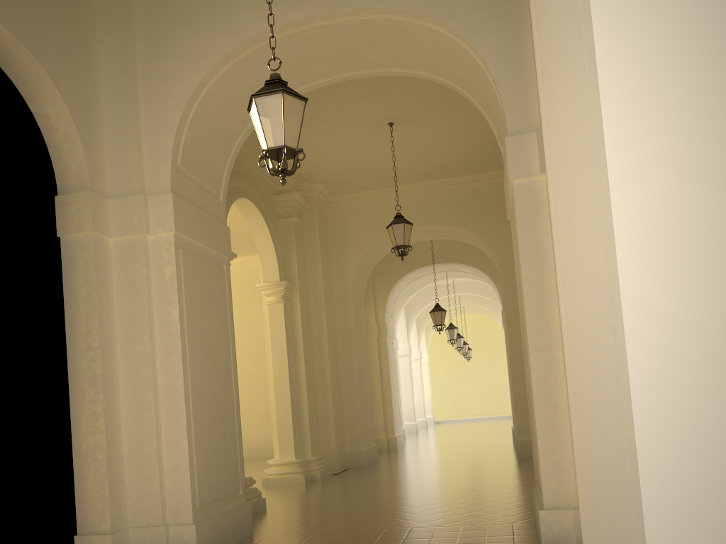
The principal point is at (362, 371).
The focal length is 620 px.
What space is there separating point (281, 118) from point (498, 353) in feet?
121

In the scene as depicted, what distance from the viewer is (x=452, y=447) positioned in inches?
736

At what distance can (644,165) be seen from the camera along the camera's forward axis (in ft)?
4.92

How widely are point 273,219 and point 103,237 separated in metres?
6.96

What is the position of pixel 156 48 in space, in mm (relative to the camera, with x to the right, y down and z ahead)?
(-2286, -3570, 6867)

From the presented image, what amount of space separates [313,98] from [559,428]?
717 cm

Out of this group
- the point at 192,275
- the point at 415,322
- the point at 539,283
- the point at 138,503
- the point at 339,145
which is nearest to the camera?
the point at 539,283

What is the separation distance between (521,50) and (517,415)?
9330 mm

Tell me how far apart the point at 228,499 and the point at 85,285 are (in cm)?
296

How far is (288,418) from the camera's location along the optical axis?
13093 mm

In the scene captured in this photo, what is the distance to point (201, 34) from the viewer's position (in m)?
6.75

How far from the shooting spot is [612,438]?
179 centimetres

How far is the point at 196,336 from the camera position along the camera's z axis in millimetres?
7053

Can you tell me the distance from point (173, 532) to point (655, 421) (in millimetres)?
5988

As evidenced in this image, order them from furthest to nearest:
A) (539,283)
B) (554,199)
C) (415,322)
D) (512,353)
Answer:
(415,322)
(512,353)
(539,283)
(554,199)

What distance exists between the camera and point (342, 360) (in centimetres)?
1507

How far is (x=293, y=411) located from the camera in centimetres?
1323

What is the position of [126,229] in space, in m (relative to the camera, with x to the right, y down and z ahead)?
(-2.56, -1.53, 6.72)

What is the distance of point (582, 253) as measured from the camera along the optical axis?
6.70 feet

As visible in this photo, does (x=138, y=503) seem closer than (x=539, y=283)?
No

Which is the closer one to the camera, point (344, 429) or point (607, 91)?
point (607, 91)

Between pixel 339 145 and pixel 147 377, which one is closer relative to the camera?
pixel 147 377

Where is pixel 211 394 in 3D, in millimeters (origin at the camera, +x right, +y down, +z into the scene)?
(-1776, 281, 7285)
